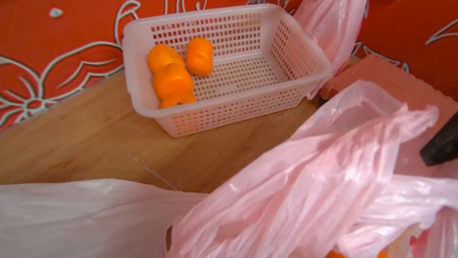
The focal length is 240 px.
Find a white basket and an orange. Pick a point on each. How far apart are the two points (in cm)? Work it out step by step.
White basket: at (270, 64), depth ≈ 58.3 cm
Orange: at (163, 55), depth ≈ 46.6 cm
Difference across the image ≈ 22.4 cm
Depth difference = 58.3 - 46.6 = 11.7 cm
Distance = sqrt(difference across the image^2 + depth difference^2) = sqrt(22.4^2 + 11.7^2) = 25.3 cm
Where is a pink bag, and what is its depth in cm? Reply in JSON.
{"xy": [329, 14], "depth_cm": 44.7}
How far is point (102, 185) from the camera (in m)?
0.308
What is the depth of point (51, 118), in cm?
44.8
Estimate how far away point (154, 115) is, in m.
0.337
